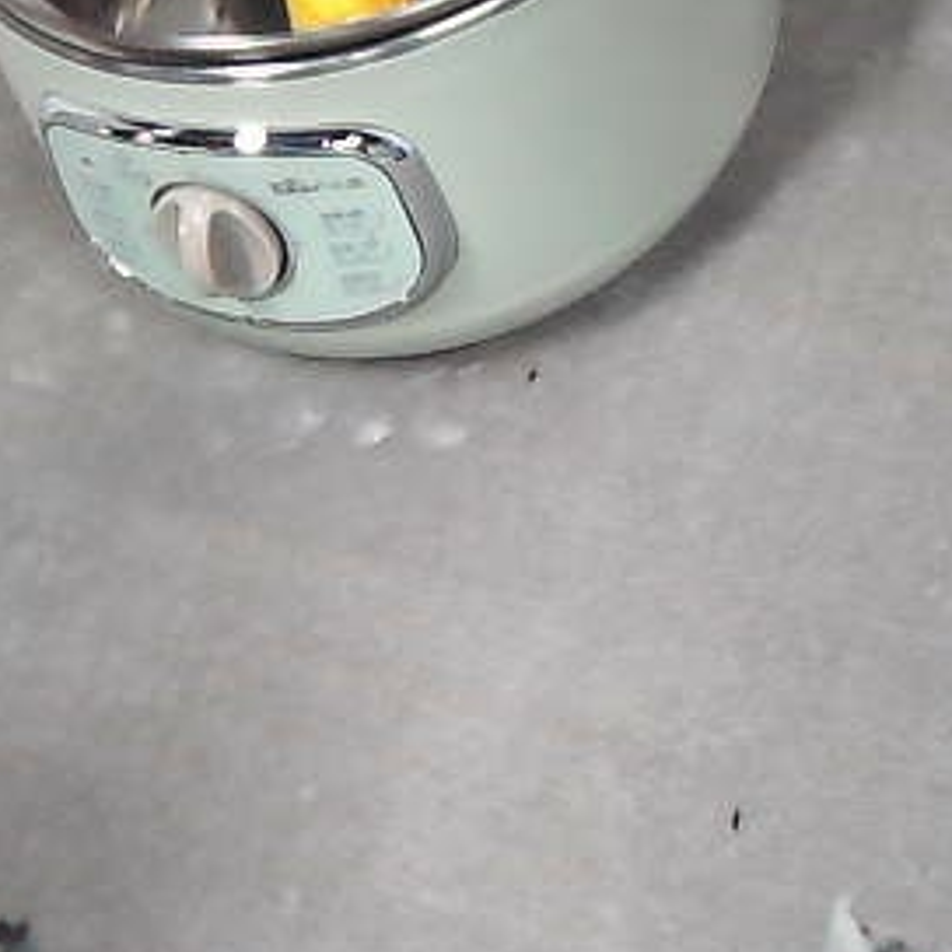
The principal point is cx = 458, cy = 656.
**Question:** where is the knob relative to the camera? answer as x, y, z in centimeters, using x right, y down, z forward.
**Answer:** (-6.4, -11.5, 43.7)

